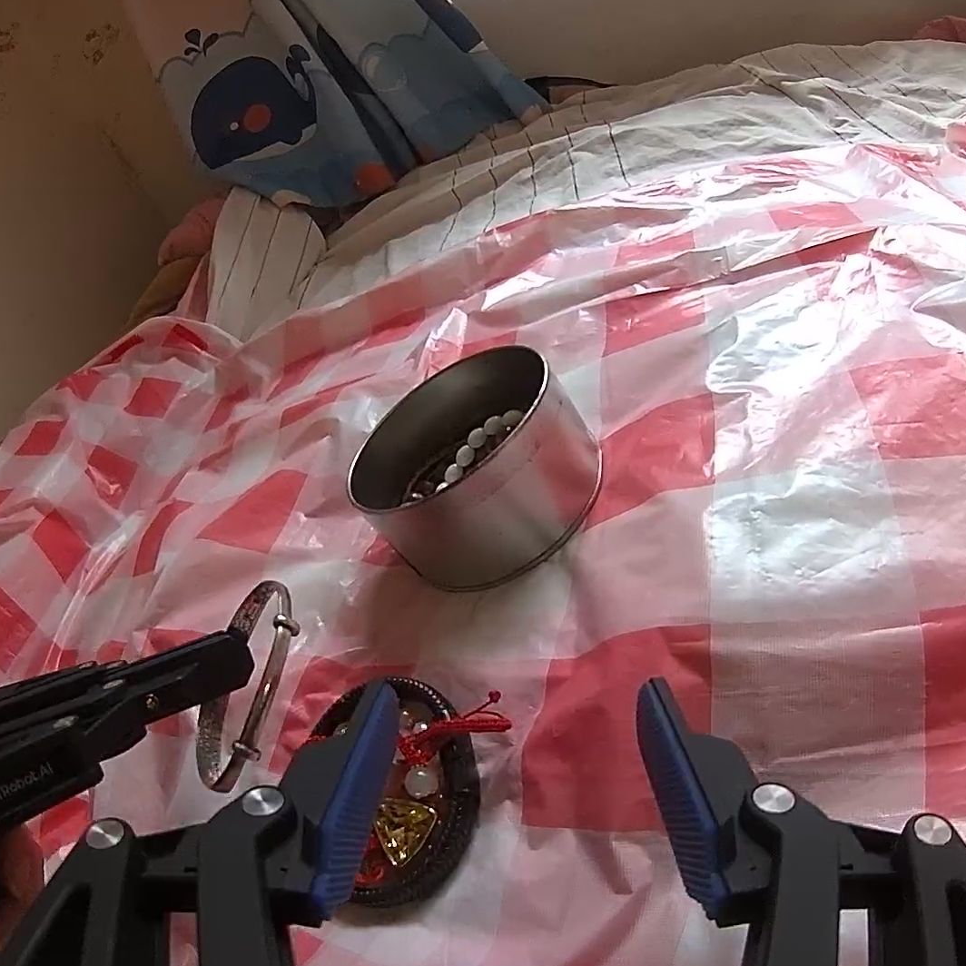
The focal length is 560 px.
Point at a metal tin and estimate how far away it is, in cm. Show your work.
Location: (522, 503)
Endpoints: (383, 535), (575, 411)
Size in pixels = √((575 − 383)² + (535 − 411)²) = 229 px
Real size ≈ 8.8 cm
Depth = focal length × real size ÷ size in pixels = 560 × 8.8 ÷ 229 = 21.5 cm
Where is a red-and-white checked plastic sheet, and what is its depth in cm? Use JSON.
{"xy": [911, 409], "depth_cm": 15.3}
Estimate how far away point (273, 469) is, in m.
0.327
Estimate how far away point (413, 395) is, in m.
0.259
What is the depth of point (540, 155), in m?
0.567
